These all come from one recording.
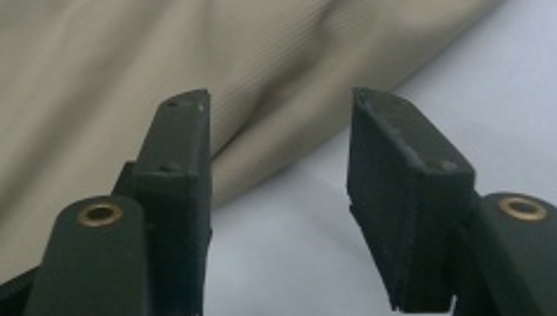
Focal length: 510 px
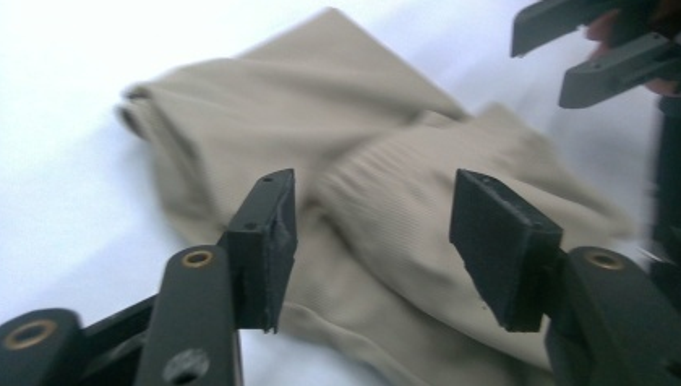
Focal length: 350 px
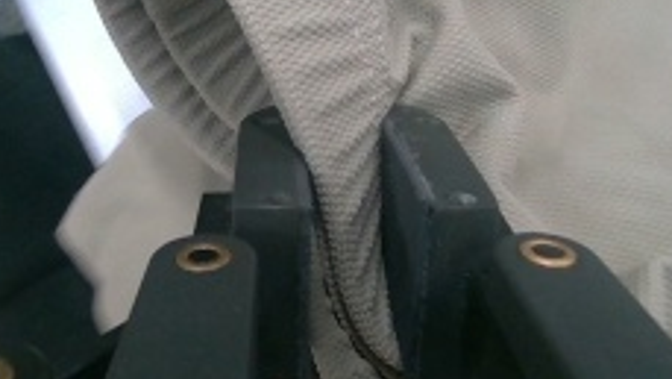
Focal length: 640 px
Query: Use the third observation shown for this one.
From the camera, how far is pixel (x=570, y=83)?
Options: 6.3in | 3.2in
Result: 6.3in
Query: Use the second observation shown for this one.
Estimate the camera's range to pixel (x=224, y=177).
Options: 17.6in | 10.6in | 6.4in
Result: 6.4in
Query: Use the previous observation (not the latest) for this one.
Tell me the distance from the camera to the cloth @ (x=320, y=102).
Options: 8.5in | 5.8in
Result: 8.5in
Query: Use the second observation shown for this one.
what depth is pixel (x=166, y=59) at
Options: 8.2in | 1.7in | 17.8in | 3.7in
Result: 8.2in
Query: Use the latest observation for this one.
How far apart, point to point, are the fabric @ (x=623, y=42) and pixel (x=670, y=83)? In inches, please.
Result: 0.7in.
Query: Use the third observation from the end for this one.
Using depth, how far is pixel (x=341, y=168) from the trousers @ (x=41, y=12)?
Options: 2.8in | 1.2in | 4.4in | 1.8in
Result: 4.4in
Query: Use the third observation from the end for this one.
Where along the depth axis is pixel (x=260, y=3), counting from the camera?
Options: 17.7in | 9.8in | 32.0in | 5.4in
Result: 5.4in
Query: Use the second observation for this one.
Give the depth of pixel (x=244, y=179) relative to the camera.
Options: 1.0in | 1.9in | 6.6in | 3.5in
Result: 6.6in
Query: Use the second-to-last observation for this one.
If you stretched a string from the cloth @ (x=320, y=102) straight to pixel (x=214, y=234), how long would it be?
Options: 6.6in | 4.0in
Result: 4.0in
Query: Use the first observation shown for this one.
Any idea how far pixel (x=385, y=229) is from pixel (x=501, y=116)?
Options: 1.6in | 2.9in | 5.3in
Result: 2.9in
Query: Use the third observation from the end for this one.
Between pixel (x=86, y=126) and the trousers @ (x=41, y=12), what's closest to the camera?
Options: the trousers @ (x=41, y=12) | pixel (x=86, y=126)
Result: pixel (x=86, y=126)
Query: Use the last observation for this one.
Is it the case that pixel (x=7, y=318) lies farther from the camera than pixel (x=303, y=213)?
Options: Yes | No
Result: Yes
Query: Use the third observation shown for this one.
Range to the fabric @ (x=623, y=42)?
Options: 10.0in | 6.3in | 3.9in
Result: 6.3in
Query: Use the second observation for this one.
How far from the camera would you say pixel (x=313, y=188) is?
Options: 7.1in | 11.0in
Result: 7.1in
